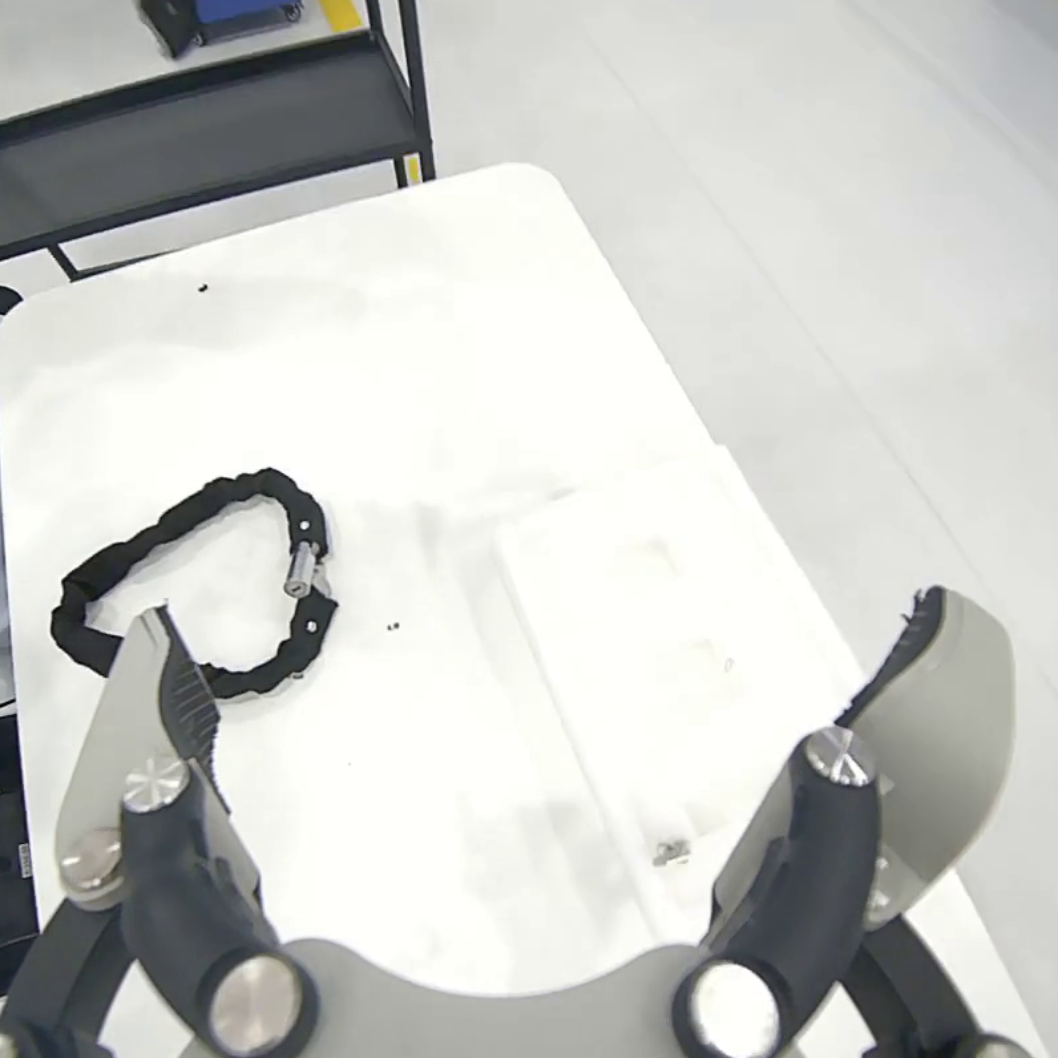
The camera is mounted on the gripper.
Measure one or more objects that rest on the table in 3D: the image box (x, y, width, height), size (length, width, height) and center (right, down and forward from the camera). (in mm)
- black chain lock: [51, 468, 287, 232], [210, 169, 38], [-256, 47, 478] mm

